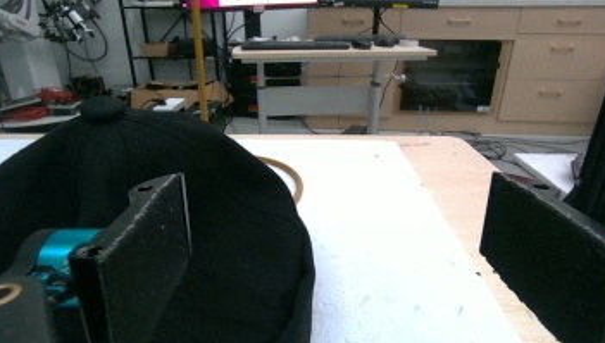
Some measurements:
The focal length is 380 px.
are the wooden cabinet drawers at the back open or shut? The wooden drawers at the back are shut.
Based on this photo, what's the distance between the cap near (216,223) and the spot at pixel (233,159)? A rough figure will do. 0.03m
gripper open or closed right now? The gripper is open, with its two jaws well apart.
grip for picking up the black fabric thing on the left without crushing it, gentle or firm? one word Gentle
How far is the cap near (216,223) from where the picture was taken? A rough figure will do. 0.17m
